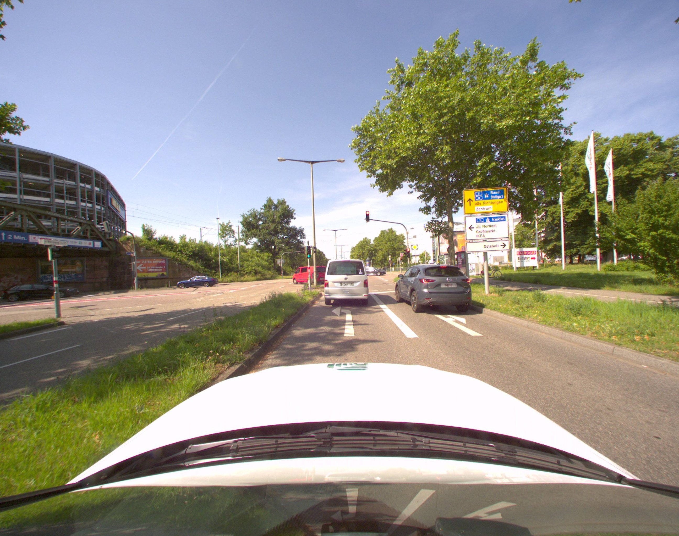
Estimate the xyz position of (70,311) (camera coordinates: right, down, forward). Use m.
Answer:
(-14.78, 2.38, 13.73)

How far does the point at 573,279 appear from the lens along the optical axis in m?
16.8

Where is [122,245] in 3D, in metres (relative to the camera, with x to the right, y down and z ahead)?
(-29.35, -2.69, 33.64)

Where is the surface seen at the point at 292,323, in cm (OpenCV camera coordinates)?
(-145, 157, 707)

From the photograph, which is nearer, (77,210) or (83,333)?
(83,333)

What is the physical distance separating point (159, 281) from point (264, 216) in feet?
118

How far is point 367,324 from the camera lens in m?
6.91

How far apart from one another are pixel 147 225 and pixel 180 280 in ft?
32.8

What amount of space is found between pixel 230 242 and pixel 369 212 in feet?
133

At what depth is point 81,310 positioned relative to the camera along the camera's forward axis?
1408 cm

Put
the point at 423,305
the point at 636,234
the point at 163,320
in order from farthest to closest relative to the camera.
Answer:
the point at 636,234 → the point at 163,320 → the point at 423,305

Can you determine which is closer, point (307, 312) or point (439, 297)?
point (439, 297)

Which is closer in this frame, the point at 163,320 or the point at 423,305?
the point at 423,305

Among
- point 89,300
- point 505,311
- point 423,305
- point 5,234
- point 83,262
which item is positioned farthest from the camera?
point 83,262

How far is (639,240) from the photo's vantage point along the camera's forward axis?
473 inches

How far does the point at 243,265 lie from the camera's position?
157 ft

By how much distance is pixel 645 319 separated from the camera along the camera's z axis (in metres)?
5.76

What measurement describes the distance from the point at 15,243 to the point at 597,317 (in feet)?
132

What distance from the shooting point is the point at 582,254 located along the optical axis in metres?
44.4

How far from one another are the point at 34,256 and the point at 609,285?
52.5 m

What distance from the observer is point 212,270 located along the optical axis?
135 feet

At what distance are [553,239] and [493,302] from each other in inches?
2020

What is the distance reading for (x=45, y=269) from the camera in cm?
2925
